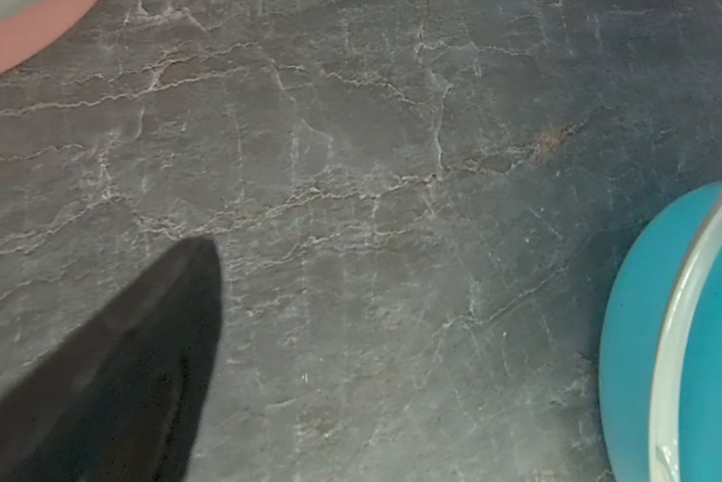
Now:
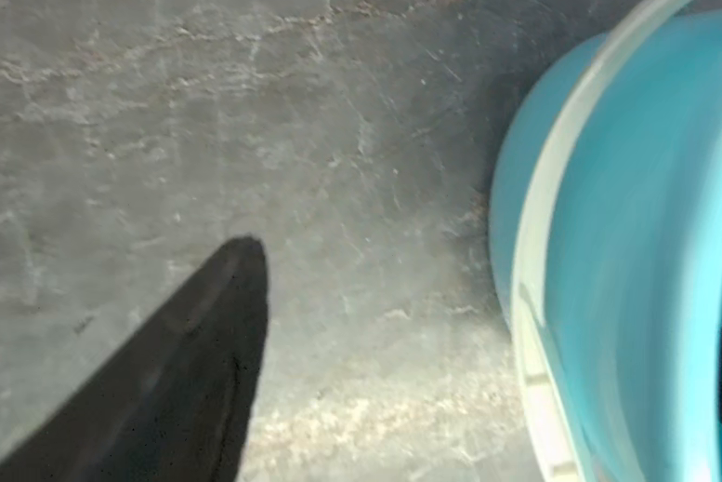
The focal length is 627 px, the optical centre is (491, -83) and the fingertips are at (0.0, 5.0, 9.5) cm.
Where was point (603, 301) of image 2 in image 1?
out of view
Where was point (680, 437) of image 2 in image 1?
out of view
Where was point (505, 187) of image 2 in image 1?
[615, 351]
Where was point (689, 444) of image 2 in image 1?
out of view
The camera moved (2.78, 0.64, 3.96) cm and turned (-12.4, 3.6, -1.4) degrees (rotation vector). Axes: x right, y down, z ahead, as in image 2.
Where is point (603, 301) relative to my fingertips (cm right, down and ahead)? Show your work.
Match in image 1: out of view, so can't triangulate
Depth ≈ 18.2 cm
Right of the camera ≈ 3.2 cm
Down from the camera ≈ 10.4 cm
From the fingertips = (right, down, depth) - fingertips = (3.2, 10.4, 18.2) - (0.0, 5.0, 9.5) = (3.2, 5.4, 8.7) cm
Between the fingers? no
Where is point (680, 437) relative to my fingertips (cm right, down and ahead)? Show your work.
Match in image 1: out of view, so can't triangulate
Depth ≈ 13.6 cm
Right of the camera ≈ 4.1 cm
Down from the camera ≈ 10.6 cm
From the fingertips = (right, down, depth) - fingertips = (4.1, 10.6, 13.6) - (0.0, 5.0, 9.5) = (4.1, 5.6, 4.1) cm
Between the fingers? no
